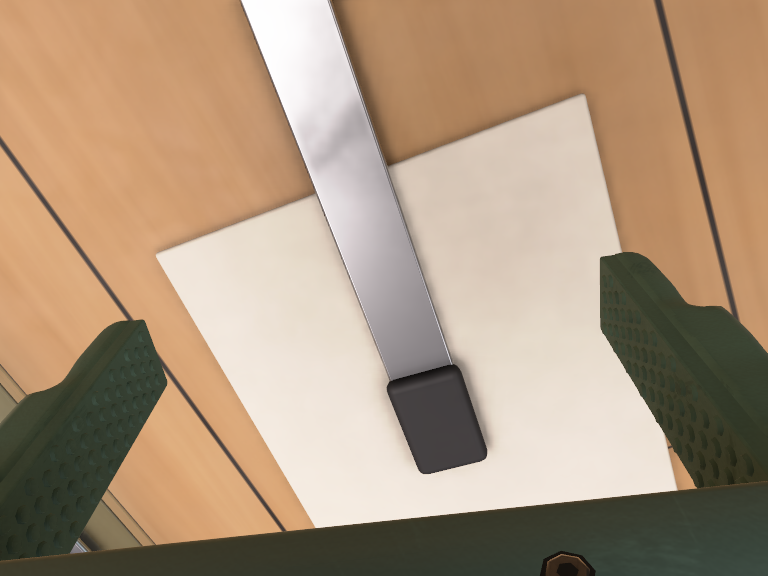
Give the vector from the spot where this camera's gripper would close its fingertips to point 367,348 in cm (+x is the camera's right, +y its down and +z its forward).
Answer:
(-0.4, 1.8, 11.8)

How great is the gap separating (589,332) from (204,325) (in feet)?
0.548

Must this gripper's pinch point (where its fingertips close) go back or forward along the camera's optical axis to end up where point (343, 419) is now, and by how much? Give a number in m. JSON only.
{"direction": "forward", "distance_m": 0.135}

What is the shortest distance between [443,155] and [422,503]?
0.177 m

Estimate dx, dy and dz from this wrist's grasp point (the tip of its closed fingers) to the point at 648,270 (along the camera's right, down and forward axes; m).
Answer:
(0.060, -0.012, -0.021)

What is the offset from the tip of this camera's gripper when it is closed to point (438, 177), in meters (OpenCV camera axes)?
(0.024, -0.051, 0.084)

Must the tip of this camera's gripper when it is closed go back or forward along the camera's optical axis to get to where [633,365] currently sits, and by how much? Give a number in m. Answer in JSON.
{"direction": "back", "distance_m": 0.026}

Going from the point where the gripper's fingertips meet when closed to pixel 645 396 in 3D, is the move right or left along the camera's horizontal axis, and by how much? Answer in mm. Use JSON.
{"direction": "right", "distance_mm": 56}

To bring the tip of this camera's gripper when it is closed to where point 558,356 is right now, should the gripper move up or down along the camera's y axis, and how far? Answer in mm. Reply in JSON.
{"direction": "down", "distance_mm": 22}

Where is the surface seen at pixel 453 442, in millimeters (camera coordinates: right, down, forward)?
(32, 71, 281)

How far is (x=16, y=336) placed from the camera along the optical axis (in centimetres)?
27.4

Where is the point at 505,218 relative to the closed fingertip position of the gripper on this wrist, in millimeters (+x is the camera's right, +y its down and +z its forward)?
(51, -36, 91)

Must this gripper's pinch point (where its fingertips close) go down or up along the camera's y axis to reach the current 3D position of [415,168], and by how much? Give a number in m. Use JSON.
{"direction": "up", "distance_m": 0.055}

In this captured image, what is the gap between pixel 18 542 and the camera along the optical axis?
99 millimetres

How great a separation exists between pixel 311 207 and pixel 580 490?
19.3 centimetres

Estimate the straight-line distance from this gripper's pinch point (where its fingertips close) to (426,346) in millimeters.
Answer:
117

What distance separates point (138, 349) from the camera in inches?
5.75

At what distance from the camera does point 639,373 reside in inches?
4.85

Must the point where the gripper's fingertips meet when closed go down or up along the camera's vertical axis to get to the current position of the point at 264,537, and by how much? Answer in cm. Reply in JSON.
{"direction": "down", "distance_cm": 1.8}

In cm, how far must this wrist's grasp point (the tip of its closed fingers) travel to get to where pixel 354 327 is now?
11.4
